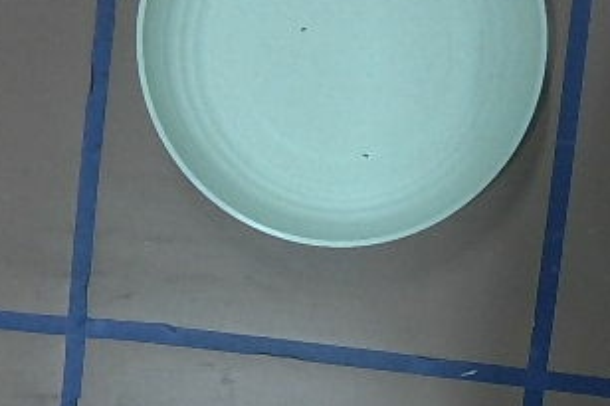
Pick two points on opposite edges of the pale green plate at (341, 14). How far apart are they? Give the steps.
True size ~ 20.1 cm
Opposite edges: (137, 38), (545, 38)
Size in the image = 545 - 137 = 408 px
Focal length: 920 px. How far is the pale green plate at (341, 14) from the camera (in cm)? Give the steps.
Distance from the camera = focal length * true size / size in the image = 920 * 20.1 / 408 = 45.3 cm
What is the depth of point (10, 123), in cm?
48.0
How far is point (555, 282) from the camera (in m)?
0.47
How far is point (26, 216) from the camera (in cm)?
48.2
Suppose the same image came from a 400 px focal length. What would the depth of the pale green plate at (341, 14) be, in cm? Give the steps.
Distance from the camera = focal length * true size / size in the image = 400 * 20.1 / 408 = 19.7 cm
